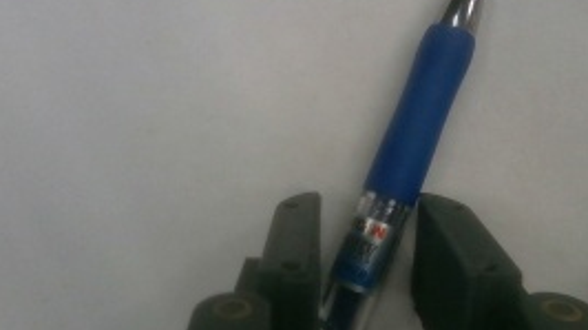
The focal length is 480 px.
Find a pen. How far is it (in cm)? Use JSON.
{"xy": [447, 47], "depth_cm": 10.1}
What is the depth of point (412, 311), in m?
0.111
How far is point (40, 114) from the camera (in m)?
0.115
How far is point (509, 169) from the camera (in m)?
0.110
